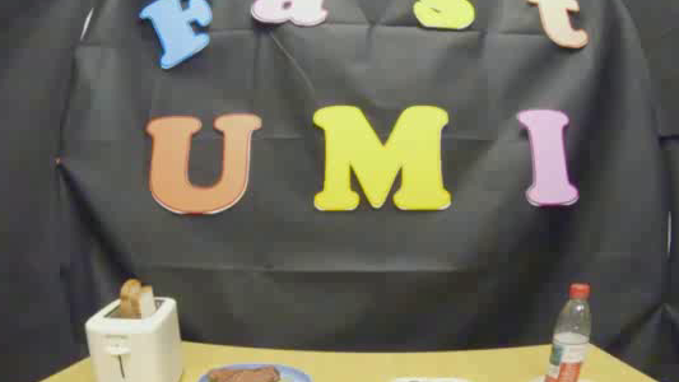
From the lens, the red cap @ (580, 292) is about 57.1 centimeters away.
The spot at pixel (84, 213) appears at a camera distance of 97.5 centimeters.
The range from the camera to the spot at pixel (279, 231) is 104.4 centimeters.
